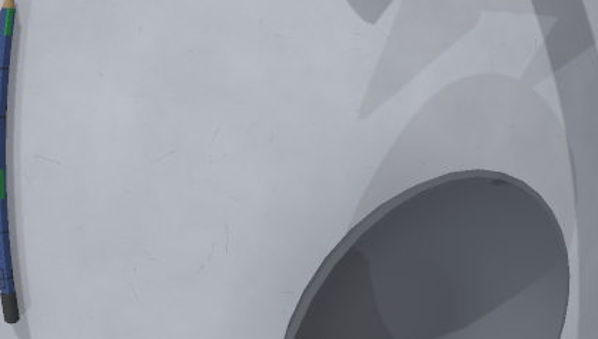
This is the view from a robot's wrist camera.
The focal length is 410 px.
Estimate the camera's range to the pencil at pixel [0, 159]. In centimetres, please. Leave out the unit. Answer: 13.5
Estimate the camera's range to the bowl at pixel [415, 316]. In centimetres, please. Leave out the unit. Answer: 20.6
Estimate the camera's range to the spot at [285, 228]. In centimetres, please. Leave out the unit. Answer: 18.3
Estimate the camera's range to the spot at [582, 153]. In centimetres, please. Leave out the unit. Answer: 25.1
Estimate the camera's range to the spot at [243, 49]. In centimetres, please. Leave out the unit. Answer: 17.1
